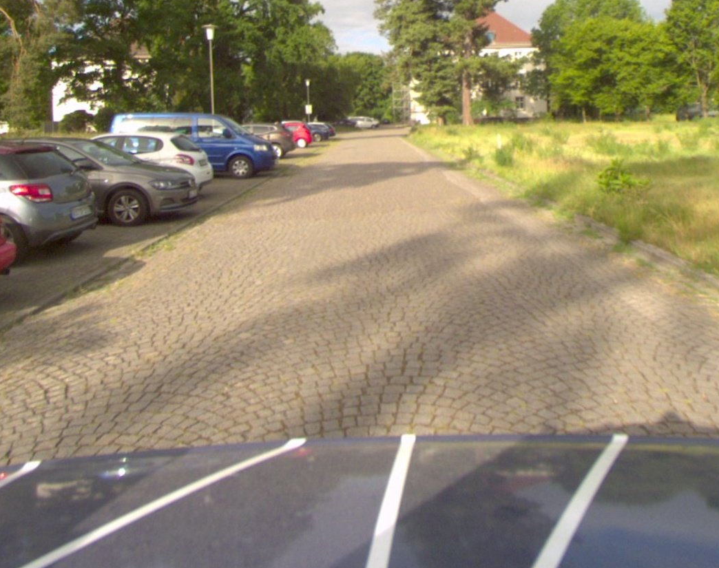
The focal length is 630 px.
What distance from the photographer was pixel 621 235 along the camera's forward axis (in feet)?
24.1

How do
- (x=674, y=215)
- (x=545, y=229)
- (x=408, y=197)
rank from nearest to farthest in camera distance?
1. (x=674, y=215)
2. (x=545, y=229)
3. (x=408, y=197)

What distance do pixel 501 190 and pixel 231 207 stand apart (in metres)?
6.06

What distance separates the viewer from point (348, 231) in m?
9.50

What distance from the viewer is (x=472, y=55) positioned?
5524 centimetres

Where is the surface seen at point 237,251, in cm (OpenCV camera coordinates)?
(-159, -46, 871)

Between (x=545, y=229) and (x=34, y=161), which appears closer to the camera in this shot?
(x=34, y=161)

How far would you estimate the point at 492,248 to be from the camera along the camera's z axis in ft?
26.5

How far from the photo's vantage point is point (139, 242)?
988cm

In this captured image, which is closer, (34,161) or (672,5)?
(34,161)

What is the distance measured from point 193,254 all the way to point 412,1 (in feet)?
175

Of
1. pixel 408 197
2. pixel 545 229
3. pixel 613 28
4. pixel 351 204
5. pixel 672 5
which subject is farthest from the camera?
pixel 613 28

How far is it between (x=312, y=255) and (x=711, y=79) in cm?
4893

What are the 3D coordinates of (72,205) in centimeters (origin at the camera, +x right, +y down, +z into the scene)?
(-355, -101, 816)

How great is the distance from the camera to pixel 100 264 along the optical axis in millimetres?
8531

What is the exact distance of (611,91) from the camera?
59.6 meters

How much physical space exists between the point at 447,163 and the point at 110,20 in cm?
4862

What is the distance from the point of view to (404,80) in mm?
61161

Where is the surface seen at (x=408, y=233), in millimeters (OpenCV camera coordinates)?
(731, -718, 9053)

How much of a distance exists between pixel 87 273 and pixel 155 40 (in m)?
58.8

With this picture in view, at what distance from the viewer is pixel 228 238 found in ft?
31.9

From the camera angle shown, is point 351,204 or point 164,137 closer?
point 351,204

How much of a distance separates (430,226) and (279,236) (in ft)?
7.56
